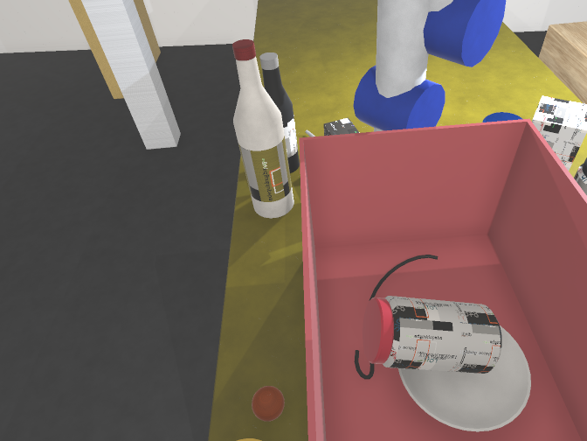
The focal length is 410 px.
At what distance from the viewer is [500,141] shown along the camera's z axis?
1.773ft

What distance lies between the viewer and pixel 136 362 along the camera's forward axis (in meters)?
1.309

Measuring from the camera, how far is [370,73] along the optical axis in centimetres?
62.1

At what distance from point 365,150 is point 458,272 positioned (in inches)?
9.74

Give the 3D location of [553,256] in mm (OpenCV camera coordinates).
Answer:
(312, 43, 481)

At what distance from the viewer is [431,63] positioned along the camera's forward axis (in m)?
1.109

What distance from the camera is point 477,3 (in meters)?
0.471

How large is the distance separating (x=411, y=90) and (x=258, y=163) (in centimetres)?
25.7

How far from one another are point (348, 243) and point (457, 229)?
17.8 centimetres

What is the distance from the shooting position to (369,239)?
679 mm

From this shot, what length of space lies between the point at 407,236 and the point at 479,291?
5.50 inches

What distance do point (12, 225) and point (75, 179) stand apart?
0.324m

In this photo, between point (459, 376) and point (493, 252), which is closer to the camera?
point (459, 376)

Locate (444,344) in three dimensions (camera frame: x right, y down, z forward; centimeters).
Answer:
(16.8, 13.7, 45.3)

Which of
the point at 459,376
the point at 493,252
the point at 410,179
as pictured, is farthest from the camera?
the point at 493,252

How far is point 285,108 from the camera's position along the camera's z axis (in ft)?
2.441

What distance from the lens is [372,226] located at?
2.154ft

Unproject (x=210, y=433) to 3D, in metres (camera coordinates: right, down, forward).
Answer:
(-0.100, 0.259, 0.511)

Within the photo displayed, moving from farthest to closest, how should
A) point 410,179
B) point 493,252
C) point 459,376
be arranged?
point 493,252 > point 410,179 > point 459,376

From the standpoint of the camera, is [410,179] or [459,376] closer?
[459,376]

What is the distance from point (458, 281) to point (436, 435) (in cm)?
22.8

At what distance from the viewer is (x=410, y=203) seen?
0.621 meters
